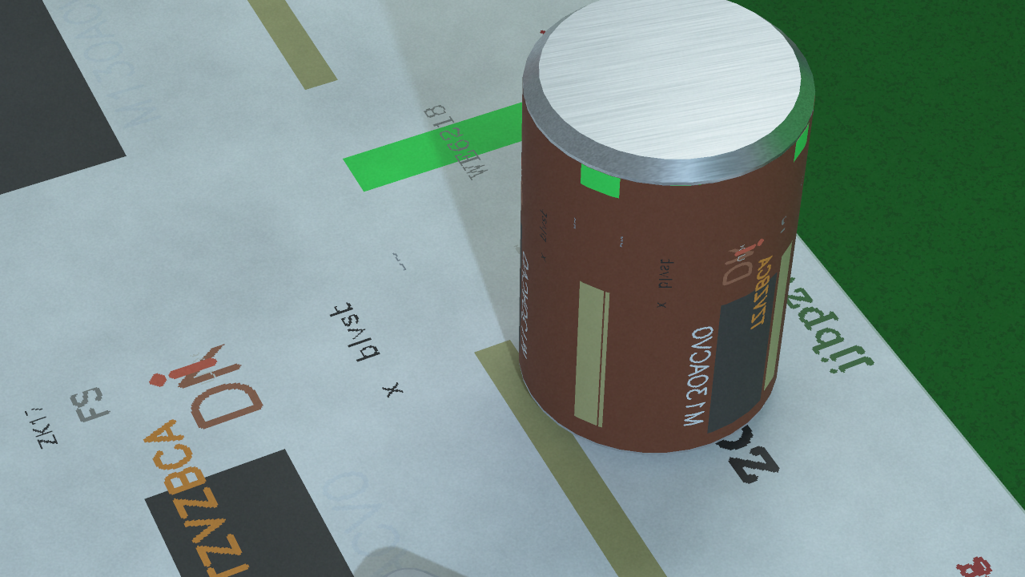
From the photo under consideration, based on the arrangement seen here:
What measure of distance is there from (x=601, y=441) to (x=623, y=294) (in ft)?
0.19

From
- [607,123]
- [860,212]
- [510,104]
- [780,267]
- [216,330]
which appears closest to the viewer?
[607,123]

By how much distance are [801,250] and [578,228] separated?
0.13 meters

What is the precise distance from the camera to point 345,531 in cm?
59.3

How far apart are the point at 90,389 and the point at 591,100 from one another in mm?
177

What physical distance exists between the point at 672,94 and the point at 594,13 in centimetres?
3.7

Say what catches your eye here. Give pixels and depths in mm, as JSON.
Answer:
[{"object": "can", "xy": [659, 219], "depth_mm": 543}]

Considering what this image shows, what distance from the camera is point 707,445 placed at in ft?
2.00

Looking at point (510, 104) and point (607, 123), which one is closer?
point (607, 123)

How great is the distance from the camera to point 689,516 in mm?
598

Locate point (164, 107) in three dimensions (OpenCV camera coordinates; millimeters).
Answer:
(-112, -58, 713)

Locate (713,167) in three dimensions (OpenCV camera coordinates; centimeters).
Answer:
(4.9, -2.9, 53.5)

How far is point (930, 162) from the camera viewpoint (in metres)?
2.03

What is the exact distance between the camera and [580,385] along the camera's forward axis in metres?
0.60

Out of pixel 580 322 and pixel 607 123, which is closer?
pixel 607 123

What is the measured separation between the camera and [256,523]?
595mm

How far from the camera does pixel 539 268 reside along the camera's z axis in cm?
58.2

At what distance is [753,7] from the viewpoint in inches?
86.13
